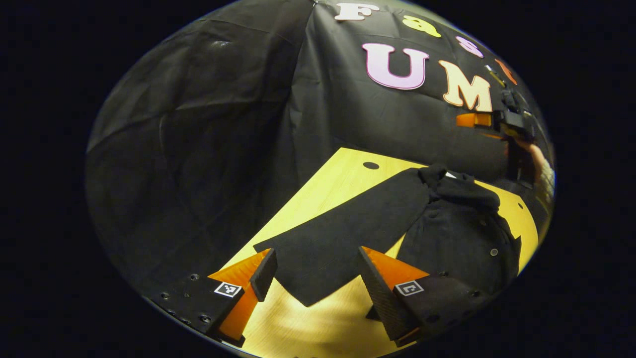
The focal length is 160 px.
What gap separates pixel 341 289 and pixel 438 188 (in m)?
0.325

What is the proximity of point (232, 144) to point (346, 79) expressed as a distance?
1.953 feet

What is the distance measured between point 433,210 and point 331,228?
0.662ft

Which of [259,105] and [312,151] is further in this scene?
[312,151]

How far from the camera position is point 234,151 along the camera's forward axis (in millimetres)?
448

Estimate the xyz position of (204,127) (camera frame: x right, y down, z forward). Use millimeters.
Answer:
(-297, -159, 310)

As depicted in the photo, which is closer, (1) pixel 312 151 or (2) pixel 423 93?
(2) pixel 423 93

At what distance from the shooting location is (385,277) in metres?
0.077

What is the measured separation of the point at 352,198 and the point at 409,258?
0.173m

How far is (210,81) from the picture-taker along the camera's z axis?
0.254m

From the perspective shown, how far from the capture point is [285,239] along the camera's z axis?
199mm

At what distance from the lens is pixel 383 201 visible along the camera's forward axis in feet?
0.900

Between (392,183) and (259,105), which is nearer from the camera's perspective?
(392,183)

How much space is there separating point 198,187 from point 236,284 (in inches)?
15.88

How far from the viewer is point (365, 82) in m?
0.558

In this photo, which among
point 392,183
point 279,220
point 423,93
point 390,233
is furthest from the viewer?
point 423,93

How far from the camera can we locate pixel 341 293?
0.435 feet

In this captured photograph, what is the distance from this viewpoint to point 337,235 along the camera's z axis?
0.676 ft

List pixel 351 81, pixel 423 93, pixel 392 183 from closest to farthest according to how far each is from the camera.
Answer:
pixel 392 183 < pixel 423 93 < pixel 351 81

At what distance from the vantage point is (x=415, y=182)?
331mm

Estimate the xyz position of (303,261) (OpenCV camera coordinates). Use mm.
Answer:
(-18, 111, 167)

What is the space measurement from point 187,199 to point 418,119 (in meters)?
0.888

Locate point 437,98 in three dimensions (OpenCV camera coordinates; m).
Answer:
(0.519, -0.408, 0.444)
